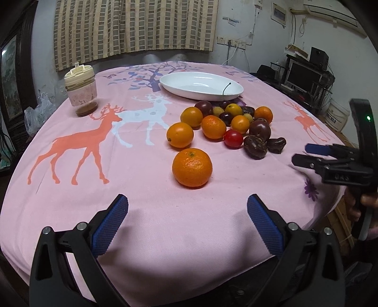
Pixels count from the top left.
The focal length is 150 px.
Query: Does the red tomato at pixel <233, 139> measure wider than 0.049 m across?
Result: no
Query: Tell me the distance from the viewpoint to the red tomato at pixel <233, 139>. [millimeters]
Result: 214
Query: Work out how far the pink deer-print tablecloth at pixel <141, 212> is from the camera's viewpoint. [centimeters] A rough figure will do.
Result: 14
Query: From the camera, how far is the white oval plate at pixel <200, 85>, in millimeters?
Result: 447
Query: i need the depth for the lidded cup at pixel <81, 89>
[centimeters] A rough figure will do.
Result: 24
